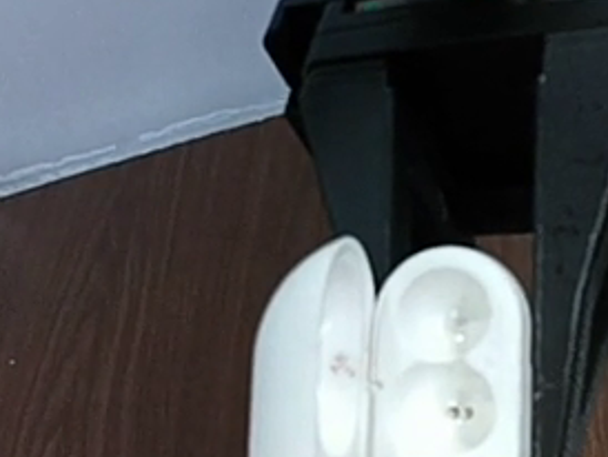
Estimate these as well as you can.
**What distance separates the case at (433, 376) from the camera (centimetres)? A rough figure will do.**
around 11 cm

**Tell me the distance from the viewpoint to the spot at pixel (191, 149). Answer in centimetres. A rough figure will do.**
around 68 cm

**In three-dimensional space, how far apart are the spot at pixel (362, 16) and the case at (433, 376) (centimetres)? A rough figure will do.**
around 8 cm

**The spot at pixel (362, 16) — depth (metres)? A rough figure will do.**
around 0.15 m

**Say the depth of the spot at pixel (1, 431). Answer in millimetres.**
around 537 mm

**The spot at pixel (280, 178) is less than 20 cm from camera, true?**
no

